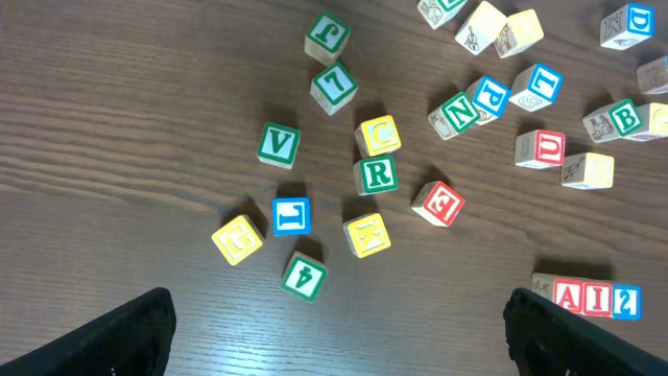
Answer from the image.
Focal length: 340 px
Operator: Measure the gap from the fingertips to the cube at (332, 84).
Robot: 23.0 cm
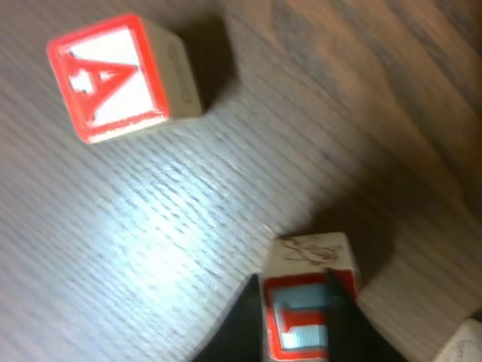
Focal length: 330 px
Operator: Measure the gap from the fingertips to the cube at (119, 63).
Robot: 8.0 cm
